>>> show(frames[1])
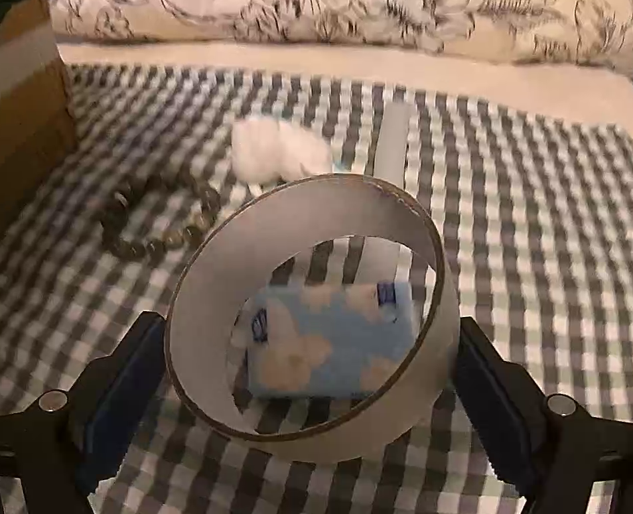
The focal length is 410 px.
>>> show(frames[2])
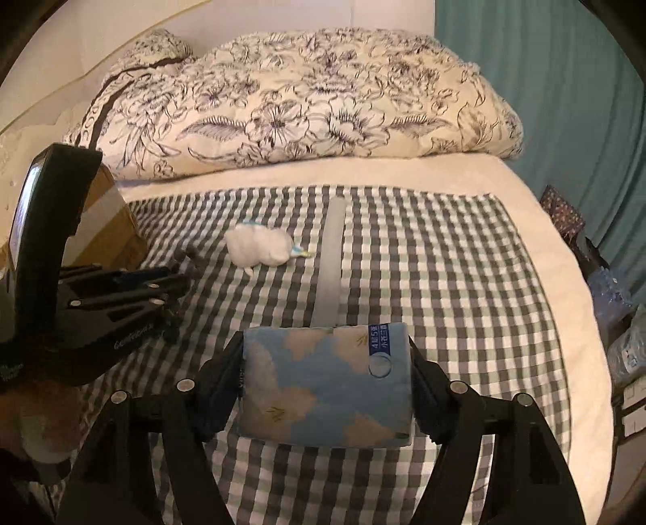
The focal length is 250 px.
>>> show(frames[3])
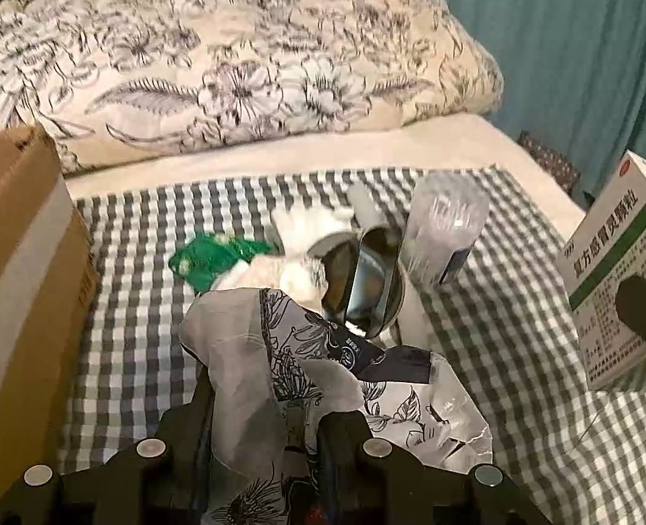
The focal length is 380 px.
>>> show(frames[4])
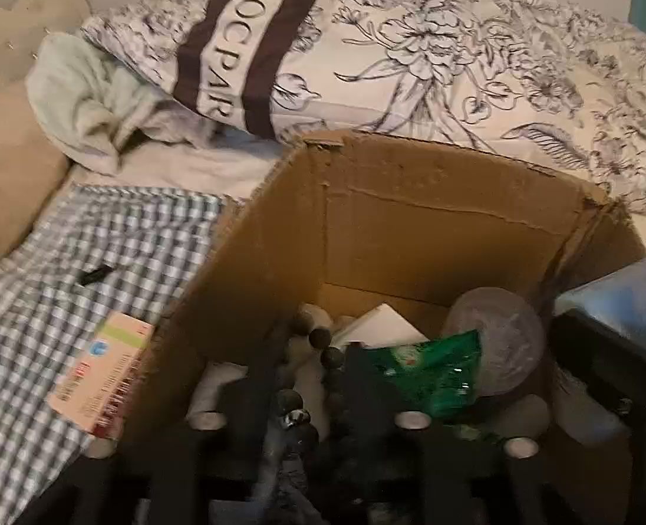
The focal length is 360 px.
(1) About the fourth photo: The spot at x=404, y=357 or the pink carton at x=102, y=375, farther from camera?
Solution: Looks like the pink carton at x=102, y=375.
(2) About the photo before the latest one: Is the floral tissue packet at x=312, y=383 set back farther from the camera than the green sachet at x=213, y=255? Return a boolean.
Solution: false
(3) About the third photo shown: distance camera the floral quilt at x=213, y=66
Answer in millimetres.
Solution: Approximately 409 mm.
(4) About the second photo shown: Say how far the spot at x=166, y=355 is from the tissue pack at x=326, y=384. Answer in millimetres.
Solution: Around 183 mm.
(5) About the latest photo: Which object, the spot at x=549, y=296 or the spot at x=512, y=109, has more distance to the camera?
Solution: Farther: the spot at x=512, y=109
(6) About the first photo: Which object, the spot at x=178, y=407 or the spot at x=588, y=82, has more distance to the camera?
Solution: That's the spot at x=588, y=82.
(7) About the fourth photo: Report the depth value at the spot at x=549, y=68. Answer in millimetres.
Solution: Looks like 364 mm.
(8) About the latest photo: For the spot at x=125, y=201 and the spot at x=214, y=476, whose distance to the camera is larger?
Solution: The spot at x=125, y=201 is the farther one.
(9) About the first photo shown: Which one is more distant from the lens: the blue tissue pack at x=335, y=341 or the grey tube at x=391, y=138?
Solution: That's the grey tube.
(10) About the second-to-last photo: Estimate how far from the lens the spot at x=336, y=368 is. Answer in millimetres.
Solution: It's roughly 101 mm from the lens.
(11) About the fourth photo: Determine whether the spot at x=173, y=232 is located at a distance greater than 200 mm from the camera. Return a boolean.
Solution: true
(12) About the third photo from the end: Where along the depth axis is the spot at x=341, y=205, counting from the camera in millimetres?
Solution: It's roughly 292 mm from the lens.
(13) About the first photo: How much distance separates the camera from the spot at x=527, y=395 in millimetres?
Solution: That's 74 mm.
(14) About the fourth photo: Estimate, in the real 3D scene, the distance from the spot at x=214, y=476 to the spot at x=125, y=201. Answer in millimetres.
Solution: Around 430 mm.
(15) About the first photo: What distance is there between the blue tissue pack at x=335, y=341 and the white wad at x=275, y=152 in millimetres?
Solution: Around 126 mm, point to point.
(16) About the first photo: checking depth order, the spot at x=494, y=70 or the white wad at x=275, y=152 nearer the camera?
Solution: The white wad at x=275, y=152, I think.
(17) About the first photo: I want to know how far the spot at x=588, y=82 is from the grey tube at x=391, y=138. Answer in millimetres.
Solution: It's about 325 mm.
